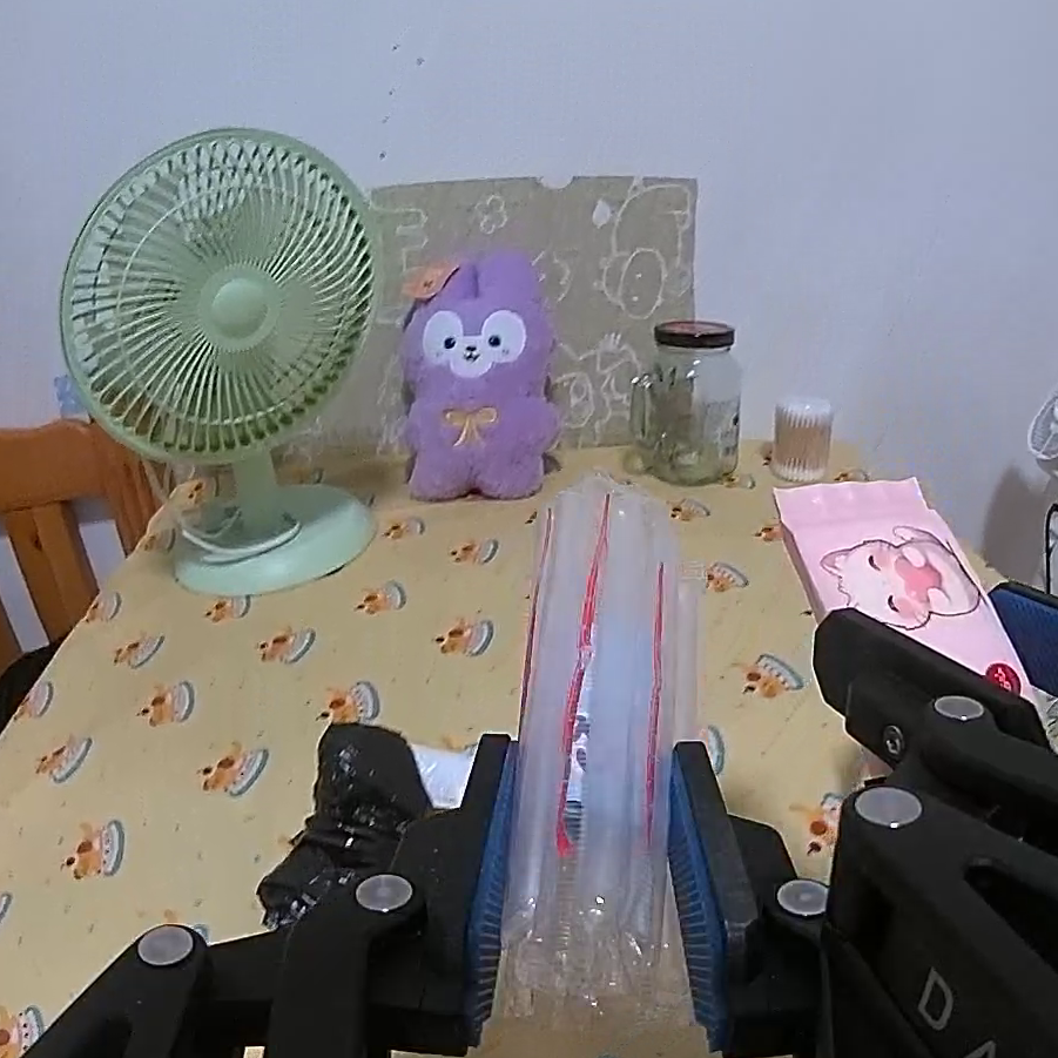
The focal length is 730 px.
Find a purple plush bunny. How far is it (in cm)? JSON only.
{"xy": [478, 389], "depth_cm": 59.6}
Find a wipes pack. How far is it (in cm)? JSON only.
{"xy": [895, 571], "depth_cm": 14.2}
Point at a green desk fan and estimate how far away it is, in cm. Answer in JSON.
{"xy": [226, 359], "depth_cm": 38.1}
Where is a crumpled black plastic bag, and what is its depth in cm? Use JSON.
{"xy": [343, 819], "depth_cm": 27.1}
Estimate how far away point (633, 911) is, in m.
0.09
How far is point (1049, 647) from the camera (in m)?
0.12
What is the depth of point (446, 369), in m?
0.60
